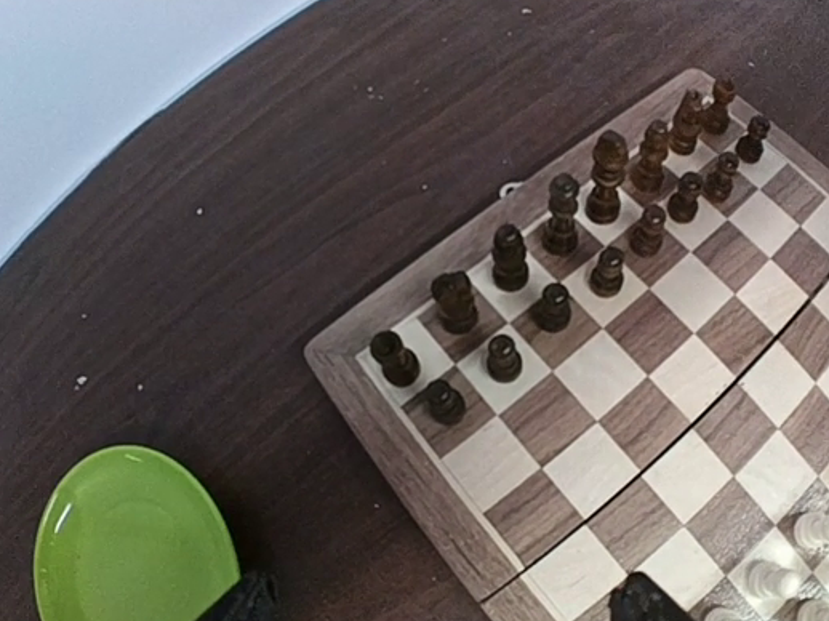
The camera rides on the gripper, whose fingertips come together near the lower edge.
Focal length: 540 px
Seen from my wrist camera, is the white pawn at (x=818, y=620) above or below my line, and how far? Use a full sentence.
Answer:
In the wrist view, the vertical jog that puts the tool tip in line with the white pawn at (x=818, y=620) is 3.4 in down.
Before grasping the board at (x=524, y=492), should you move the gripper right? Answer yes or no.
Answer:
yes
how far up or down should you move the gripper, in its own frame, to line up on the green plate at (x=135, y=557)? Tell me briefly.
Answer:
Move 5.2 in down.
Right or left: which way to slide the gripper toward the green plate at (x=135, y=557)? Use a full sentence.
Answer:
Relative to the end effector, the green plate falls on the left.
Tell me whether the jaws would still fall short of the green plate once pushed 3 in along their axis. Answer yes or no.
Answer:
yes
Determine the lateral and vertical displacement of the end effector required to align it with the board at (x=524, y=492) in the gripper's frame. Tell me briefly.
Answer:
It's 1.3 in right and 2.5 in down.
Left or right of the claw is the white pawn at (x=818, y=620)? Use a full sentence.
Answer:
To center on the white pawn at (x=818, y=620), the arm must translate right.
